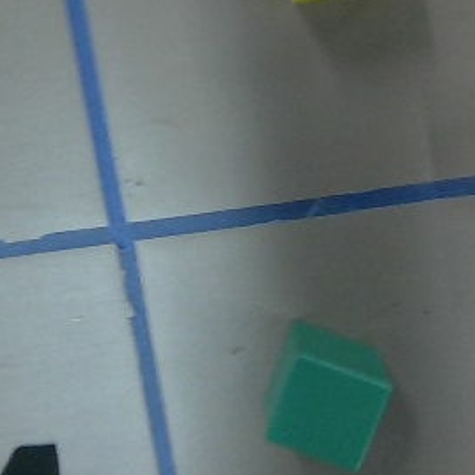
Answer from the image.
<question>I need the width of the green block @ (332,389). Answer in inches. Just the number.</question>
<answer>2.1</answer>
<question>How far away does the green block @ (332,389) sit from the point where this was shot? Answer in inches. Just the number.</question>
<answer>15.5</answer>
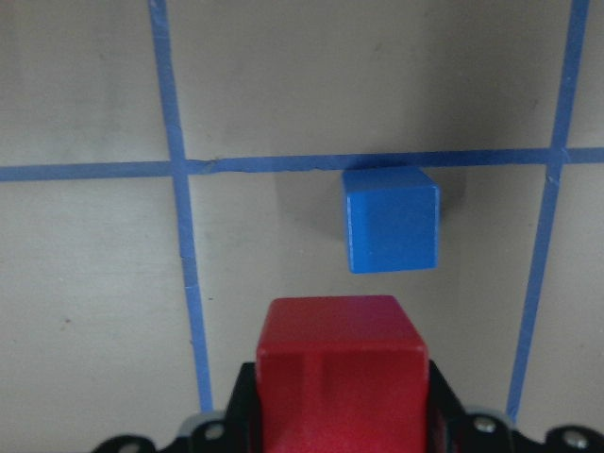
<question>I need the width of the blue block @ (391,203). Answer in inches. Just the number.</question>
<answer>2.0</answer>
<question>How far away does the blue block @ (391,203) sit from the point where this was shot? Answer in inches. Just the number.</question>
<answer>9.2</answer>
